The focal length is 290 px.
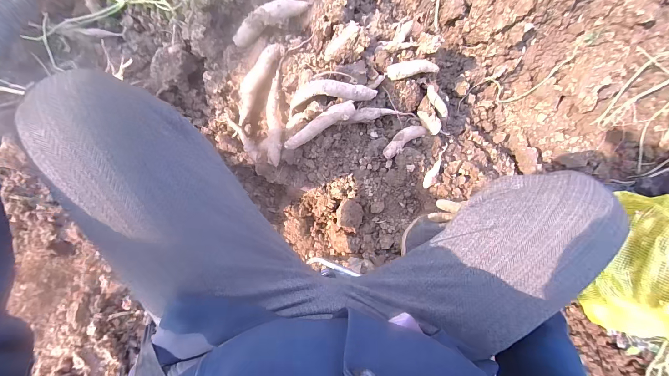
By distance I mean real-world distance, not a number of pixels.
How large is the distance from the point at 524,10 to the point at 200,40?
35.50 inches

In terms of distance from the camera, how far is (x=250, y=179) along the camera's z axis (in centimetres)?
77.4

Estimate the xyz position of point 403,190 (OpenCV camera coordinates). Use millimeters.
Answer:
(179, 8, 745)

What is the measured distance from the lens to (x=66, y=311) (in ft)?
1.841

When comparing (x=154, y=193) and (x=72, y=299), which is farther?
(x=72, y=299)

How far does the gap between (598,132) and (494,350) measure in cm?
94.1

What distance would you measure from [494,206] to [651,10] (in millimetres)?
1028

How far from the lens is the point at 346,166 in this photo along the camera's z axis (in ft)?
2.347

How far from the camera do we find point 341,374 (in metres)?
0.195

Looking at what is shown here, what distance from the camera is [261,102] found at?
720 millimetres

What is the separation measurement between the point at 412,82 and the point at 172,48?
1.928ft

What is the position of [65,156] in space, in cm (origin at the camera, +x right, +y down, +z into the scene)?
(-22.9, -2.7, 24.5)

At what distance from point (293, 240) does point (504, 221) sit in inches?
21.77

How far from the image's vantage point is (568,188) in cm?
30.3

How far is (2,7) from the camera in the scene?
0.248 m

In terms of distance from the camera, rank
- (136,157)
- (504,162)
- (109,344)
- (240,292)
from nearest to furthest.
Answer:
(136,157), (240,292), (109,344), (504,162)

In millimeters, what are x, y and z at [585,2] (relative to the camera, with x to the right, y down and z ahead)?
(784, -579, 897)

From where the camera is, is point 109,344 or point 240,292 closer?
point 240,292

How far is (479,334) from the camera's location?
35.0cm

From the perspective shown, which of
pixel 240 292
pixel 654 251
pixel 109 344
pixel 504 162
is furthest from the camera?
pixel 504 162

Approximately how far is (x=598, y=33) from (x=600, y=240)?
38.94 inches

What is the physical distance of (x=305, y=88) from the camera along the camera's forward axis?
64.8 cm

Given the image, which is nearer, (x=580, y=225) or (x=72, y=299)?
(x=580, y=225)
